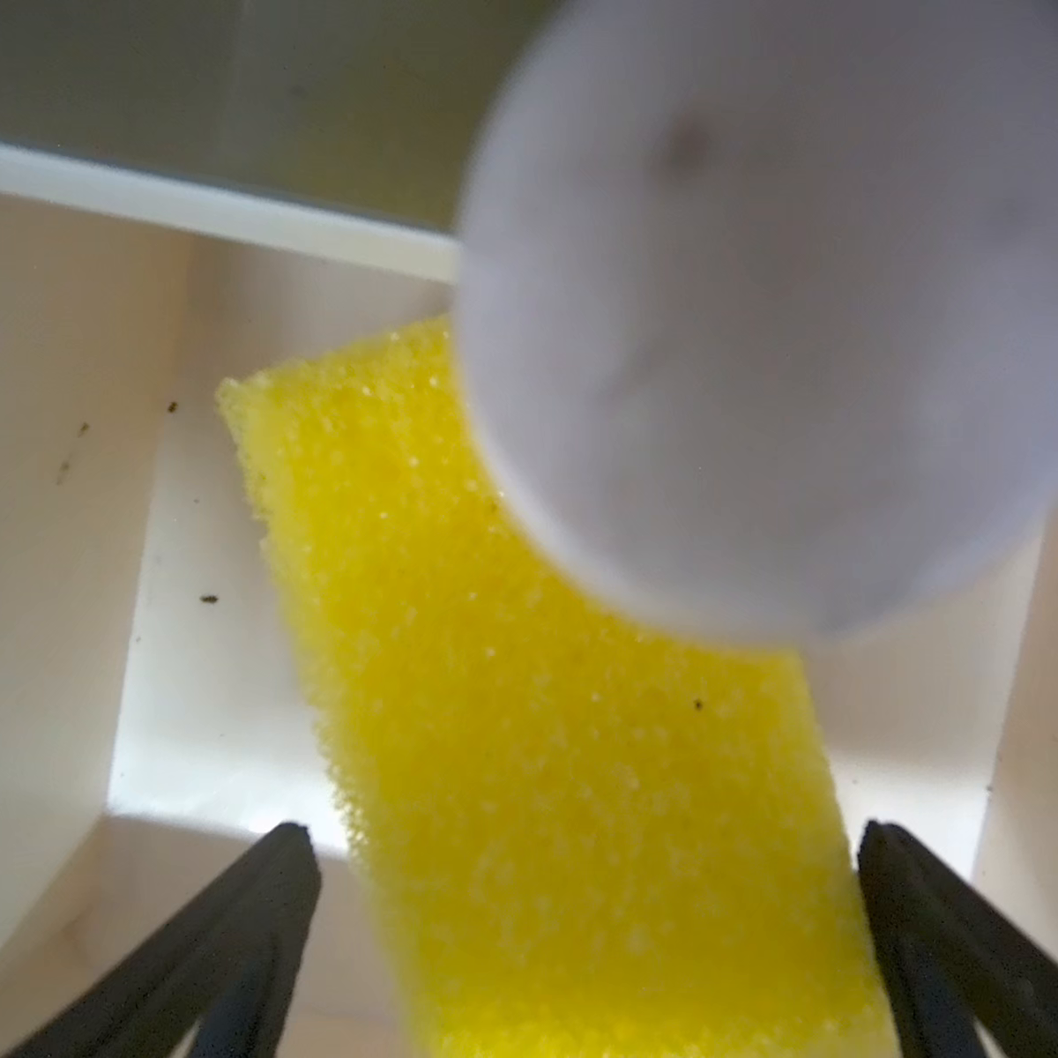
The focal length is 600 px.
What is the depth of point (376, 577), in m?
0.079
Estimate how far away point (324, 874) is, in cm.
12.5
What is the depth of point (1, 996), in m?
0.108
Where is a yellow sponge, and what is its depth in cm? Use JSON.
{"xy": [582, 773], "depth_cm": 8.1}
